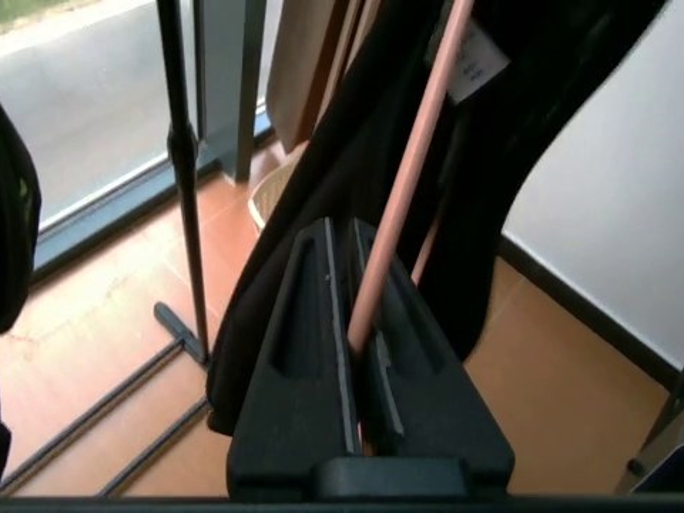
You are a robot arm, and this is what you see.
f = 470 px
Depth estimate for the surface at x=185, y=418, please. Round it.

I'd say 110 cm.

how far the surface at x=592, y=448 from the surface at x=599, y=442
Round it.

It's about 3 cm.

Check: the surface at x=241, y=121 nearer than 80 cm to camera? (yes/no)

No

